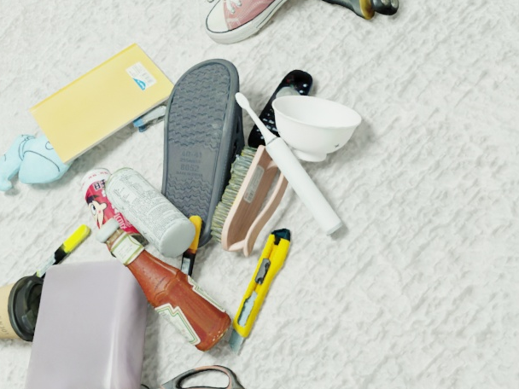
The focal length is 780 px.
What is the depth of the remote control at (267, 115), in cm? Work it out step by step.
Edge pixels: (307, 72), (249, 146)
True size across the view ≈ 13.3 cm
Size in pixels = √((307 − 249)² + (146 − 72)²) = 94 px
Distance from the camera = focal length × true size ÷ size in pixels = 780 × 13.3 ÷ 94 = 110.4 cm
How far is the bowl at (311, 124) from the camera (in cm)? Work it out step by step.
Edge pixels: (274, 119), (362, 119)
True size across the view ≈ 11.6 cm
Size in pixels = 362 − 274 = 88 px
Distance from the camera = focal length × true size ÷ size in pixels = 780 × 11.6 ÷ 88 = 102.8 cm
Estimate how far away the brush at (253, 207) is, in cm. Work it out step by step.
Edge pixels: (266, 151), (223, 249)
True size across the view ≈ 14.4 cm
Size in pixels = √((266 − 223)² + (249 − 151)²) = 107 px
Distance from the camera = focal length × true size ÷ size in pixels = 780 × 14.4 ÷ 107 = 105.0 cm
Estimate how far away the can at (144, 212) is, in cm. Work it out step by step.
Edge pixels: (109, 175), (188, 247)
True size across the view ≈ 14.5 cm
Size in pixels = √((188 − 109)² + (247 − 175)²) = 107 px
Distance from the camera = focal length × true size ÷ size in pixels = 780 × 14.5 ÷ 107 = 105.7 cm
